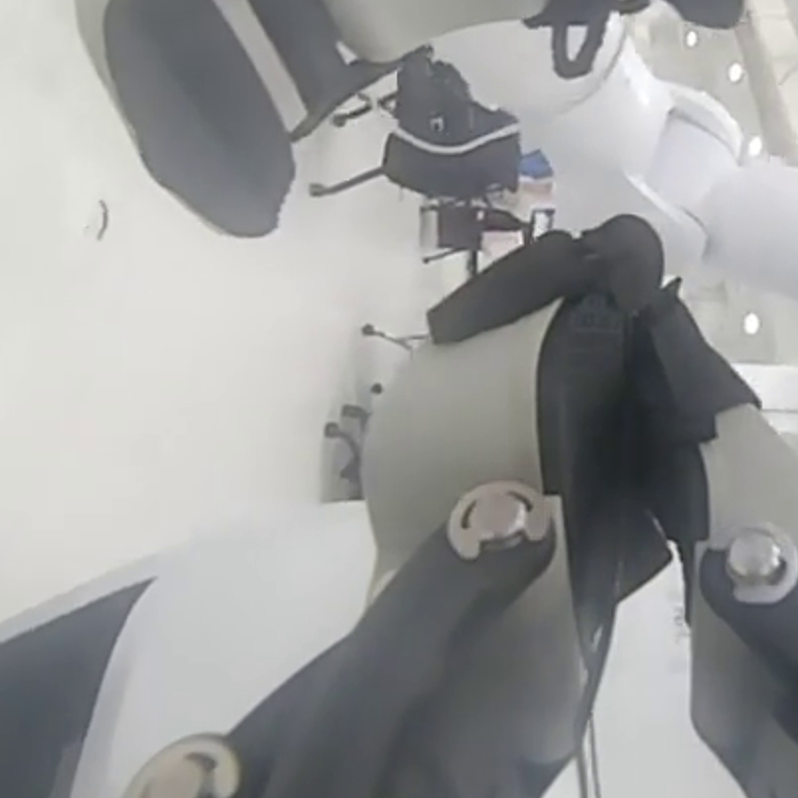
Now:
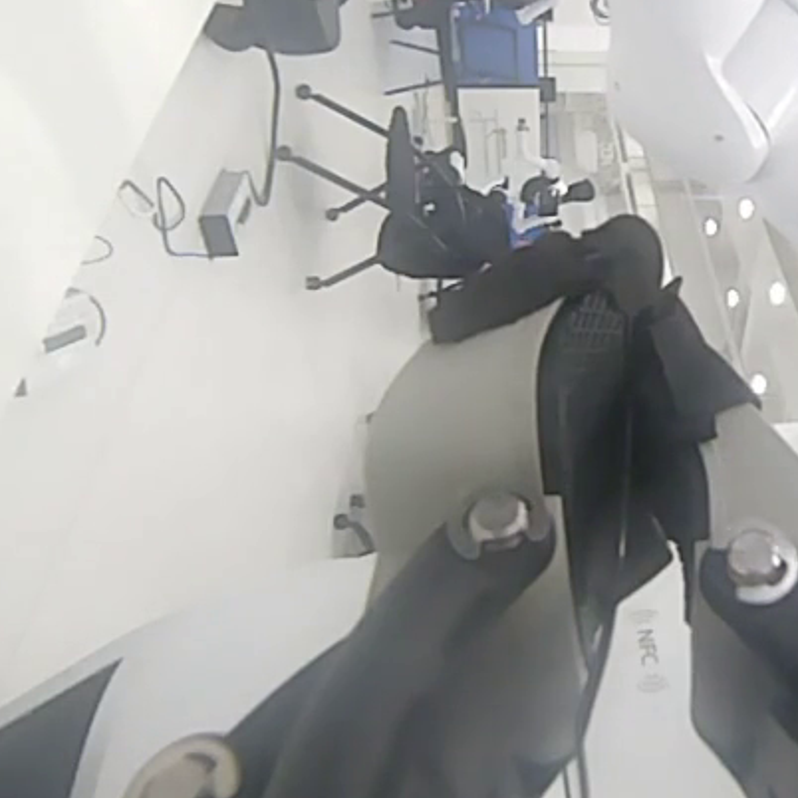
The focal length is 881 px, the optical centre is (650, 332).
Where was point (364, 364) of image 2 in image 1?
[365, 273]
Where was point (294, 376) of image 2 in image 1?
[291, 285]
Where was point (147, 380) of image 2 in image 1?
[144, 280]
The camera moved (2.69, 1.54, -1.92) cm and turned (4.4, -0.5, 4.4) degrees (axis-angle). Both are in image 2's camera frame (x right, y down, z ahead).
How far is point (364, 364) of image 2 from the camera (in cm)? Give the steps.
Same point in image 1: (365, 273)
Lens distortion: small
With the camera's turn undone = (365, 273) rotated by (-4.4, 0.5, -4.4) degrees = (373, 362)
Disparity in x = 373 - 364 = 9 px, too small to triangulate
Estimated depth ≈ 402.8 cm
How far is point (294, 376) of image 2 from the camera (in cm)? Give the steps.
Same point in image 1: (291, 285)
Lens distortion: small
With the camera's turn undone = (291, 285) rotated by (-4.4, 0.5, -4.4) degrees = (300, 380)
Disparity in x = 300 - 294 = 6 px, too small to triangulate
Estimated depth ≈ 308.3 cm
